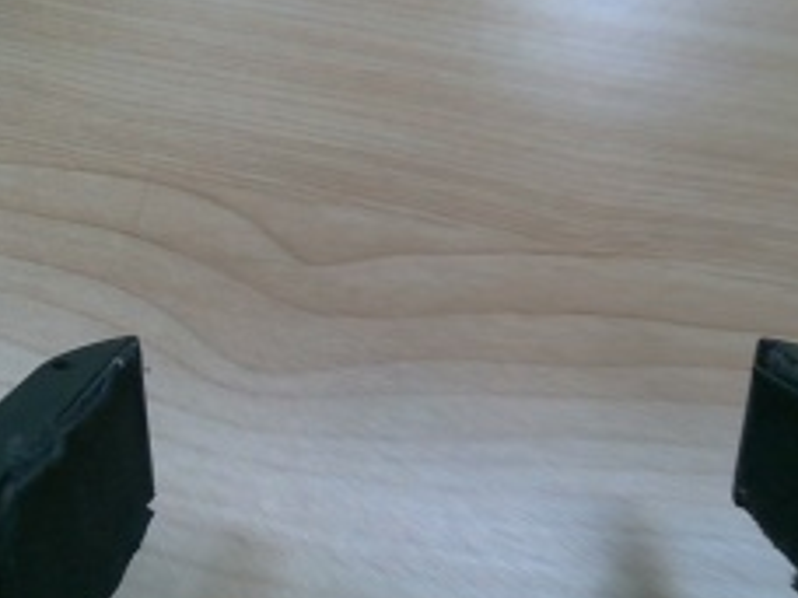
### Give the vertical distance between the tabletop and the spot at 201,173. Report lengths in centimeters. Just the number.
0.0

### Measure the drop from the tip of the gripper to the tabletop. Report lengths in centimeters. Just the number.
2.1

